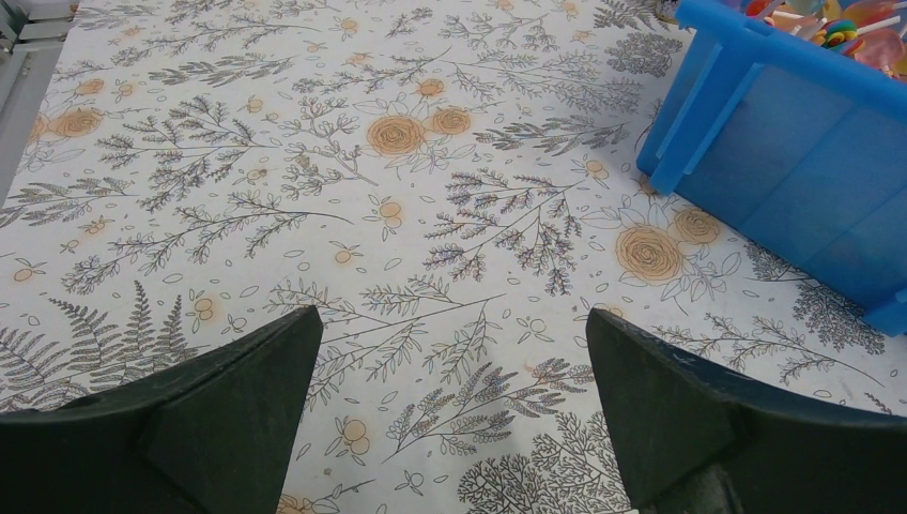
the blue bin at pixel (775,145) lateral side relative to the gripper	Right.
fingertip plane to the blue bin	0.11 meters.
